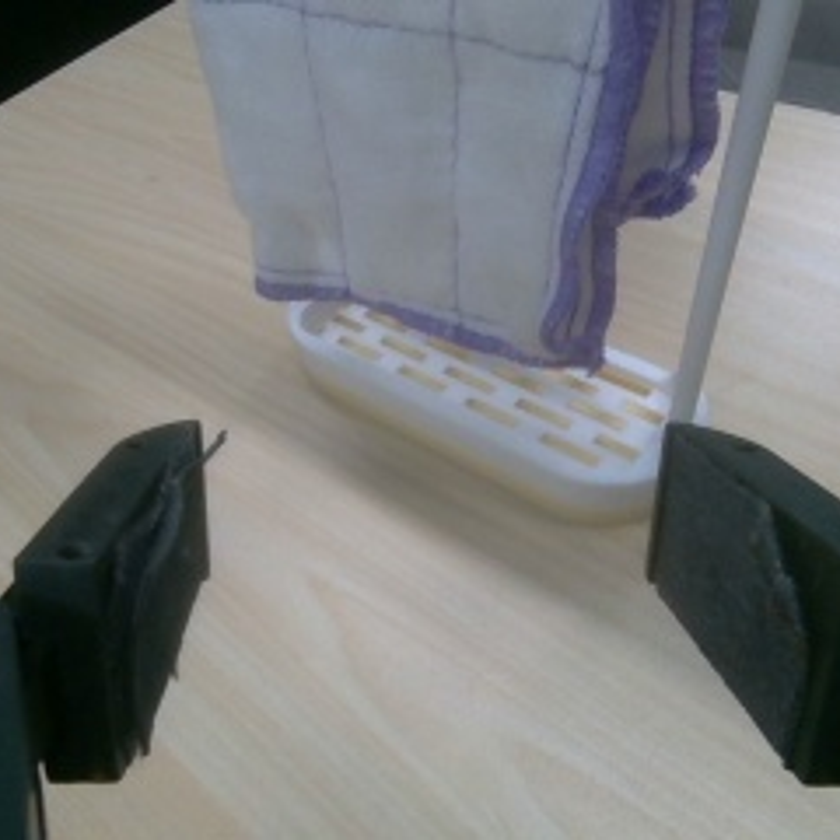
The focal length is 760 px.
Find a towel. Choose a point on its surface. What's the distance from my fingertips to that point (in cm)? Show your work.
Where the fingertips would meet: at (419, 464), depth ≈ 11.2 cm
Towel: at (456, 131), depth ≈ 18.3 cm
Ahead = object depth − fingertip depth = 18.3 − 11.2 = 7.1 cm
Right of the fingertips ≈ 1.5 cm
Down from the fingertips ≈ -7.6 cm
Straight-line distance = √(ahead² + right² + down²) = √(7.1² + 1.5² + (-7.6)²) = 10.5 cm
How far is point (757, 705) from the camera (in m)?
0.08
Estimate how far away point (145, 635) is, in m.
0.08
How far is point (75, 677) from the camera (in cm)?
6.9
